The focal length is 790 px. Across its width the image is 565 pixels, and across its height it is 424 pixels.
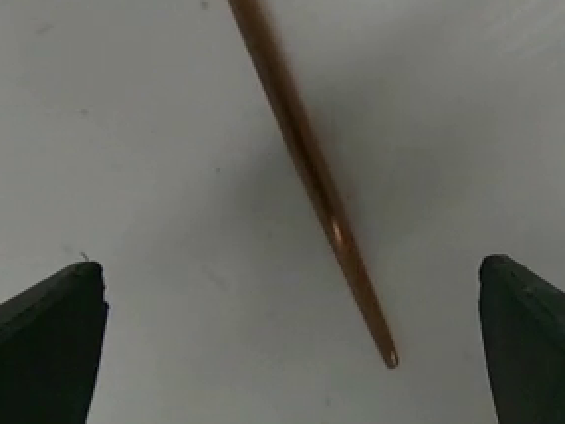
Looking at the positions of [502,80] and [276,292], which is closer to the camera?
[502,80]

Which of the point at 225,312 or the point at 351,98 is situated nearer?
the point at 351,98

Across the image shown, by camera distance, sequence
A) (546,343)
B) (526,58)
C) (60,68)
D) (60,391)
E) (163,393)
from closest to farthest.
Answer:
(546,343) → (60,391) → (526,58) → (60,68) → (163,393)

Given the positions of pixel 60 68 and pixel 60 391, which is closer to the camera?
pixel 60 391

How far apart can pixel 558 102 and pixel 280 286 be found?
9.0 cm

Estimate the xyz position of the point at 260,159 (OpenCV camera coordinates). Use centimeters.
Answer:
(-0.6, -1.4, 20.9)

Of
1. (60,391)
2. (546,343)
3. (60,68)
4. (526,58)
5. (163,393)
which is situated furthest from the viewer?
(163,393)

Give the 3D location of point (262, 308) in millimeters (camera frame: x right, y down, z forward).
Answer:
(-5, 27, 226)

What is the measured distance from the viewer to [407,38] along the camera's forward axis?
188 mm

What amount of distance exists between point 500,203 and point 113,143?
10.5cm

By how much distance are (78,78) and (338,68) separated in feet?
0.23

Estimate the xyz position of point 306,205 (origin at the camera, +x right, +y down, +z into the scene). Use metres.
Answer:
(0.007, -0.002, 0.211)

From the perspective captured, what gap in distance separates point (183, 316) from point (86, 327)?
96 mm

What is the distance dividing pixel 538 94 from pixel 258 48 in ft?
0.23

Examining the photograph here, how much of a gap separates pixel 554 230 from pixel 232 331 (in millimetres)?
95

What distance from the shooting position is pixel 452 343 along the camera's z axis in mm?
216

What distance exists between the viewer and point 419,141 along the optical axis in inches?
7.76

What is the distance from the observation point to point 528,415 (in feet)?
0.38

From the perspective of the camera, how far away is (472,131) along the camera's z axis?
19.3 centimetres

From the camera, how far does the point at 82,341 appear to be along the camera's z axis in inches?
5.40

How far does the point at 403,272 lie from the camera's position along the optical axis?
0.21 m

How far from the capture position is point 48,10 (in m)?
0.21

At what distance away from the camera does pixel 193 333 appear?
23.5 centimetres
